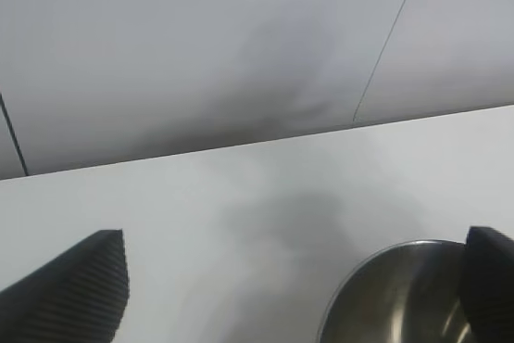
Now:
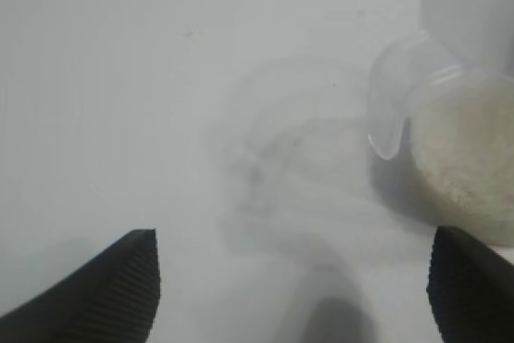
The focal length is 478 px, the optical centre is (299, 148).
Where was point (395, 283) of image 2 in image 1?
out of view
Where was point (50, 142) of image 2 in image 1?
out of view
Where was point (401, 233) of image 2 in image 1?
out of view
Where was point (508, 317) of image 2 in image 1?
on the gripper
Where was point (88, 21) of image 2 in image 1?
out of view
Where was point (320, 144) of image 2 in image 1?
out of view
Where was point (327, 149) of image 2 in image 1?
out of view
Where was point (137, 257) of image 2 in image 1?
on the gripper
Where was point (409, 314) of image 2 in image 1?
out of view
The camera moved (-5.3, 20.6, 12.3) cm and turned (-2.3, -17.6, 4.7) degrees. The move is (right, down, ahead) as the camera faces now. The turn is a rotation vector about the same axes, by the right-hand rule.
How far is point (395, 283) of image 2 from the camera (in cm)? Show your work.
In image 1: out of view, so can't triangulate
Depth by eye: about 16.7 cm
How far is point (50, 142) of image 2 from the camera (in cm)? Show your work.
In image 1: out of view, so can't triangulate
Depth by eye: about 22.9 cm
